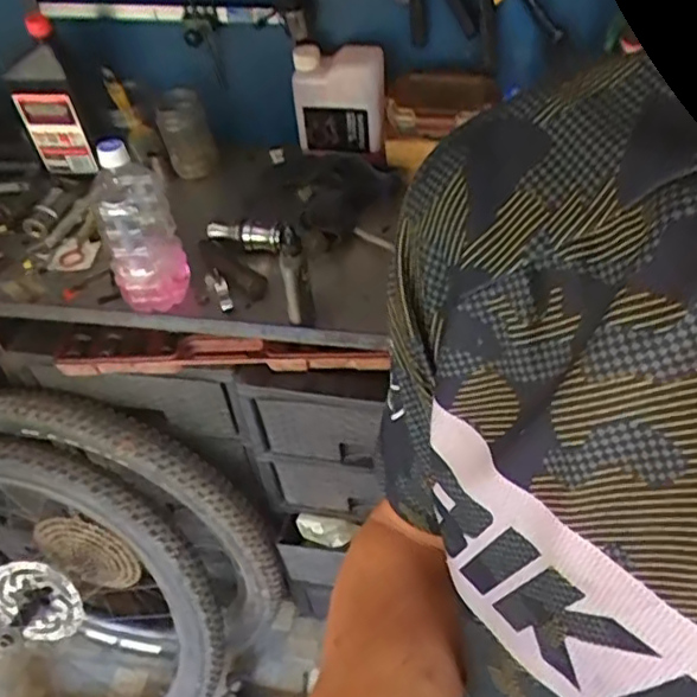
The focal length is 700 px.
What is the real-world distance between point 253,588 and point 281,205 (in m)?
0.612

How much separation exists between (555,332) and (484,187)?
5.8 cm

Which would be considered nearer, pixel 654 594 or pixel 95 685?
pixel 654 594

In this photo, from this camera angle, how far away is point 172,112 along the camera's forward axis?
0.984 meters

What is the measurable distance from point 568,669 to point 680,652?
5.7 centimetres

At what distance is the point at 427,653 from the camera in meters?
0.364

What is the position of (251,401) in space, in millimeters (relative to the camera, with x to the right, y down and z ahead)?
(-130, 71, 935)

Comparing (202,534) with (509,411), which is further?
(202,534)

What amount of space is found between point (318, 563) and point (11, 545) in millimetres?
880

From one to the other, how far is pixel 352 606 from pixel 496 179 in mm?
248

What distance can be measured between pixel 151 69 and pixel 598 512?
0.978m

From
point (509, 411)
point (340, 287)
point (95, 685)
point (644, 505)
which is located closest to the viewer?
point (644, 505)

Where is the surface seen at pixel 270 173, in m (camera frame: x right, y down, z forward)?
(-0.115, -0.258, 1.027)

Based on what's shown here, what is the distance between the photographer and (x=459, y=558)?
11.75 inches

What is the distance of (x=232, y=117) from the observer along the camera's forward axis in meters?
1.098

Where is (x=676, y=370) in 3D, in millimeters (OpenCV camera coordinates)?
(94, 6, 201)

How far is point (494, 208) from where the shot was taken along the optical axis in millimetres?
248

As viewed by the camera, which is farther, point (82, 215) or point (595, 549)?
point (82, 215)

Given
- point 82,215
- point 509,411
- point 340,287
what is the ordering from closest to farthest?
1. point 509,411
2. point 340,287
3. point 82,215

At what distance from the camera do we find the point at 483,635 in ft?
1.022

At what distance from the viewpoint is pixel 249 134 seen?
113.5 cm

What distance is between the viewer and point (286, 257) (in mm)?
762

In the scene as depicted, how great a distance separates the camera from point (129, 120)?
1.028 meters
